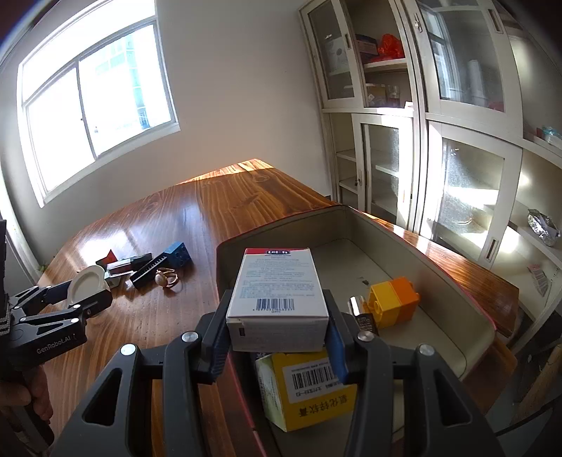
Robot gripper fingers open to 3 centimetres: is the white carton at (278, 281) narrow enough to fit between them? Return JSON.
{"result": false}
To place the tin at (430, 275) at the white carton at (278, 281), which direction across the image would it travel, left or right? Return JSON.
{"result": "left"}
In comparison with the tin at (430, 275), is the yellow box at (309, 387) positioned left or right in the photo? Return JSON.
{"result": "left"}
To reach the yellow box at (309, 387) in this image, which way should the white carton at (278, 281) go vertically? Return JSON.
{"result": "down"}
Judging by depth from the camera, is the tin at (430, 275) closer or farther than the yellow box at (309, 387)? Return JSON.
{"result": "farther"}
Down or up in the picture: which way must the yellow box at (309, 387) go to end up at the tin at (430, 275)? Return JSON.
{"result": "up"}
